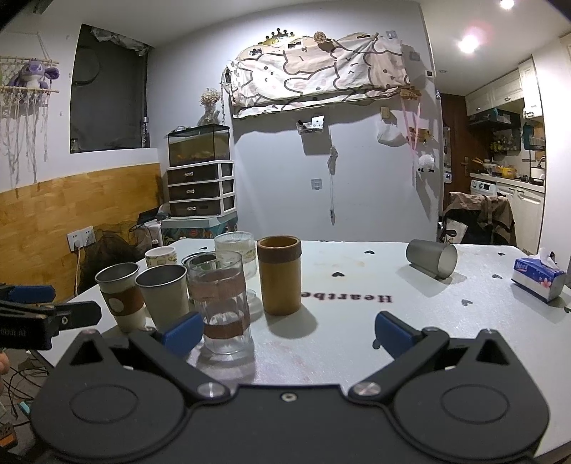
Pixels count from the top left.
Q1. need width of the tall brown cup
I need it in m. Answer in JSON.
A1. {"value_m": 0.07}

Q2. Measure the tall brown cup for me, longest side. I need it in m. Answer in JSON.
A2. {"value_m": 0.14}

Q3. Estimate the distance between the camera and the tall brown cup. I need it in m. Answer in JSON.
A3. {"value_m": 0.42}

